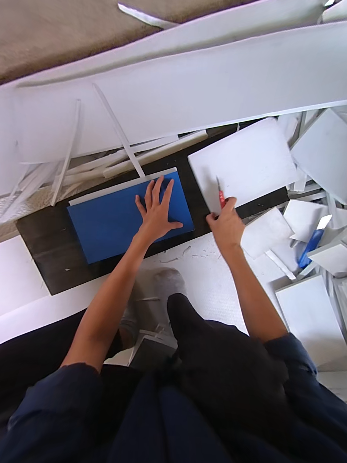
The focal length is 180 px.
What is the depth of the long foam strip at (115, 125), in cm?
45.7
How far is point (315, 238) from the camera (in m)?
0.489
